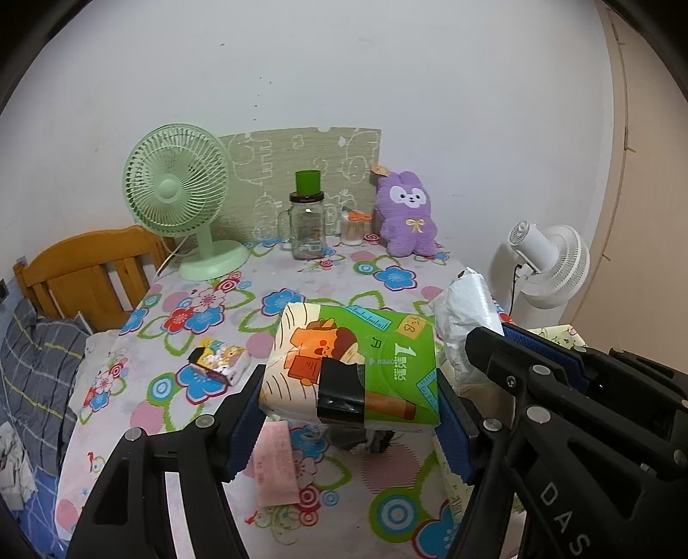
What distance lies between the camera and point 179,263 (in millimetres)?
558

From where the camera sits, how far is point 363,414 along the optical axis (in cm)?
9.2

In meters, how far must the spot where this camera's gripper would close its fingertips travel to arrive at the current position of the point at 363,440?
0.124

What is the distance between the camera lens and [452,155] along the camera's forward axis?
60.0 cm

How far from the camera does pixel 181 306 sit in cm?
42.0

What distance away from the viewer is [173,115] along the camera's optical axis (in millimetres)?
418

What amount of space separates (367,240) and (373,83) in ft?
1.340

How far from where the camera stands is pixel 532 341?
0.098 meters

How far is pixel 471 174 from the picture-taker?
0.638 metres

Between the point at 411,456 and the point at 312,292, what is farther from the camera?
the point at 312,292

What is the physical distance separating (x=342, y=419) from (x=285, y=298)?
372 mm

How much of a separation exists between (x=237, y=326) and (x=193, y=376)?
109 mm

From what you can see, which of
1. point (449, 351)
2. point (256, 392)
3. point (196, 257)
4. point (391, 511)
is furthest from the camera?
point (196, 257)

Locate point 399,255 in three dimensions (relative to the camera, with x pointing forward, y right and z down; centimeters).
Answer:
(57.9, 11.8, -10.1)

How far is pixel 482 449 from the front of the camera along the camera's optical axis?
6.5 centimetres

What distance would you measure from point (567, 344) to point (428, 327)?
270mm

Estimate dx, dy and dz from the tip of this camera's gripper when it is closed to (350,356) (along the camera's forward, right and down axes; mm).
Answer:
(-25, 2, -12)

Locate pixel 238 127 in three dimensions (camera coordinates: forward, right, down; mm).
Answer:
(484, -252, -406)

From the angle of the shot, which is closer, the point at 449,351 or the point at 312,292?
the point at 449,351

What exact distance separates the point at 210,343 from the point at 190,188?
0.850 ft

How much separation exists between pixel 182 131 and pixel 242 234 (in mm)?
357

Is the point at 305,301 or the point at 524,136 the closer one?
the point at 305,301

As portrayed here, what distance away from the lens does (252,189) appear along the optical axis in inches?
22.99

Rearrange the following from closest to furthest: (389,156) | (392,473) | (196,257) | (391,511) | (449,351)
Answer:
(449,351)
(391,511)
(392,473)
(196,257)
(389,156)

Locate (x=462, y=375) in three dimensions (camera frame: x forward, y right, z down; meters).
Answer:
(0.117, 0.056, 0.037)

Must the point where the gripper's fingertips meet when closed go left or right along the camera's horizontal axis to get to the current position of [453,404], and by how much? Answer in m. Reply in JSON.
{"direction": "right", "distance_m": 0.039}

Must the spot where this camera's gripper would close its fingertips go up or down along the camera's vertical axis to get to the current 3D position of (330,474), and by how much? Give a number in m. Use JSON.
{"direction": "down", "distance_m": 0.131}
